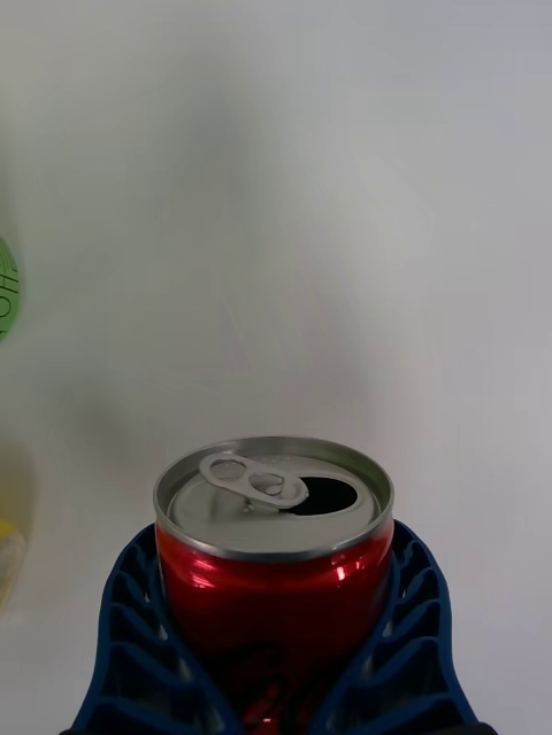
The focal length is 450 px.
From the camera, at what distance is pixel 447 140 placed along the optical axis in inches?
7.42

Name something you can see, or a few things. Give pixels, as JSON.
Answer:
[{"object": "red can", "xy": [274, 539]}]

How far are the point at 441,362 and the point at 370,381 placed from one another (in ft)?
0.104

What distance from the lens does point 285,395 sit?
0.184 metres

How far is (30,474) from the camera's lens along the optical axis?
0.573 ft

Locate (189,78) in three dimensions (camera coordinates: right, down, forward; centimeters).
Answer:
(-3.4, -11.5, 17.7)

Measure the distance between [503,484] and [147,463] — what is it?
15.1cm

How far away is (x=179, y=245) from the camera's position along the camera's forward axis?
178 millimetres

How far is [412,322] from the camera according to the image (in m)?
0.189

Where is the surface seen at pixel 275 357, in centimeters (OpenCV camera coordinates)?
(0.0, -0.4, 18.3)

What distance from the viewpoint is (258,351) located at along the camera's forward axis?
0.598 ft

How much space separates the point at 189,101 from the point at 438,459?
0.179m

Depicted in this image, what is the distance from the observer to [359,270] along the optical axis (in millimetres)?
186

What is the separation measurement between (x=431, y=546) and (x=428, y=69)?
0.661 ft

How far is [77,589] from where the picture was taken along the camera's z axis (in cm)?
17.7
